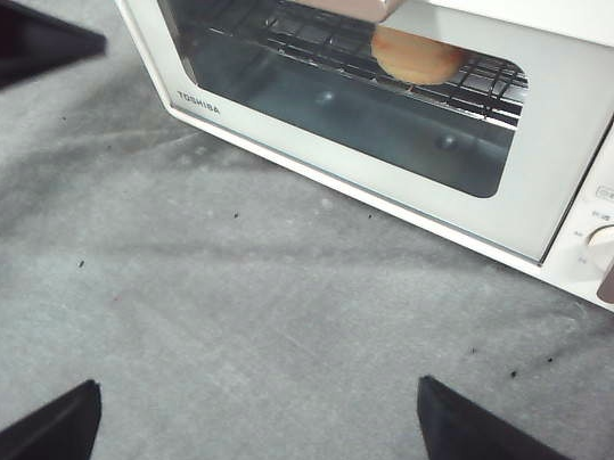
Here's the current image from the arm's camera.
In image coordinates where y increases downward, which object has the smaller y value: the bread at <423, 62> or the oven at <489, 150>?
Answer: the bread
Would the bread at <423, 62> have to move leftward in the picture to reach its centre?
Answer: yes
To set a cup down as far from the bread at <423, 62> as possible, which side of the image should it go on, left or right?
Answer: left
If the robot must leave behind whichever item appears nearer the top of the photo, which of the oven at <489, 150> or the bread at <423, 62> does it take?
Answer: the oven
